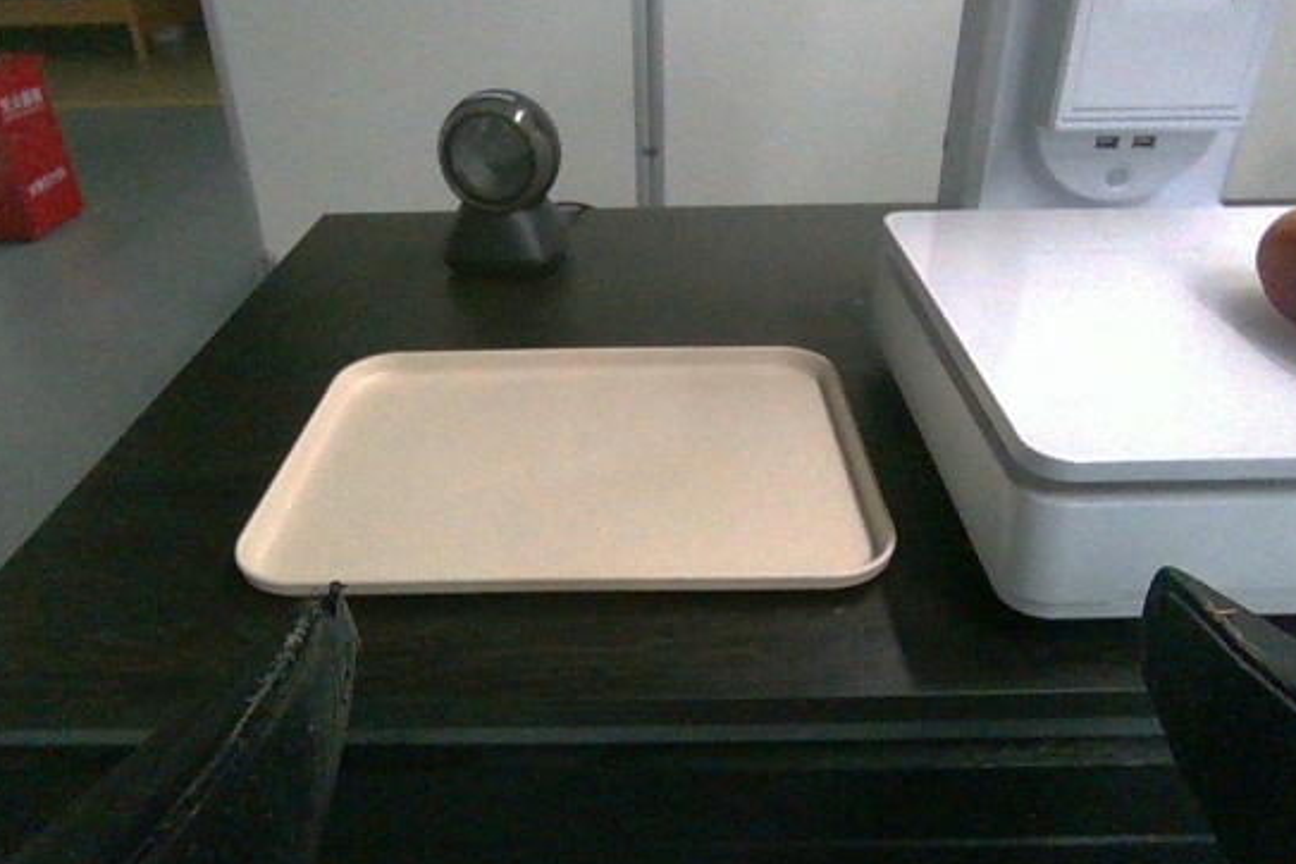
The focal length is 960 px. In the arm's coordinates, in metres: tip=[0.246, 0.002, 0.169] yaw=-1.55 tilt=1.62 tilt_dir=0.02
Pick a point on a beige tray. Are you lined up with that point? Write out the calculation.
Beige tray: pixel (569, 468)
Going straight down, the gripper lands: below the picture
Gap right in the picture ≈ -0.056 m
Gap up in the picture ≈ 0.352 m
Picture right, in the arm's axes = (cos(yaw), sin(yaw)) = (cos(-1.55), sin(-1.55)) = (0.021, -1.000)
Picture up, in the arm's axes = (-sin(yaw), cos(yaw)) = (1.000, 0.021)
Move = gap right × picture right + gap up × picture up = -0.056 × (0.021, -1.000) + 0.352 × (1.000, 0.021) = (0.351, 0.063) m
Goal = tip + move = (0.246, 0.002) + (0.351, 0.063) = (0.597, 0.065) m
Distance to move = √(0.351² + 0.063²) = 0.357 m
Lined up (within 0.02 m)? 0.357 ≥ 0.02, so no
